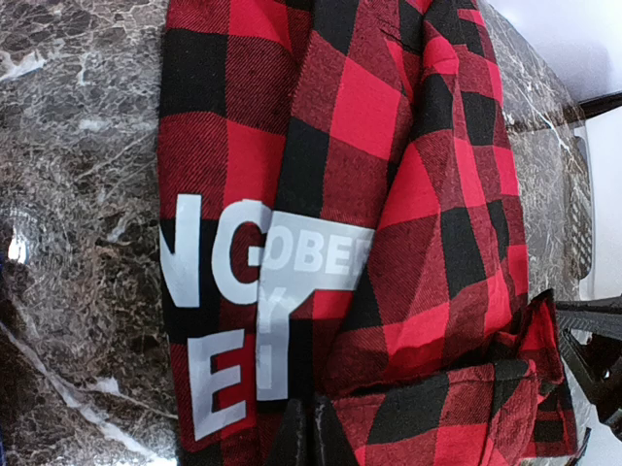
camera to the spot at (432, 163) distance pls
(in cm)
around 14.0 cm
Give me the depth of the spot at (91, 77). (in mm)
around 99 mm
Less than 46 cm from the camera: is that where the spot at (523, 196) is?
yep
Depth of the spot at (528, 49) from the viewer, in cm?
around 33.0 cm
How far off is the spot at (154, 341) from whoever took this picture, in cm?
around 10.6 cm
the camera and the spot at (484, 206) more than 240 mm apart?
nope
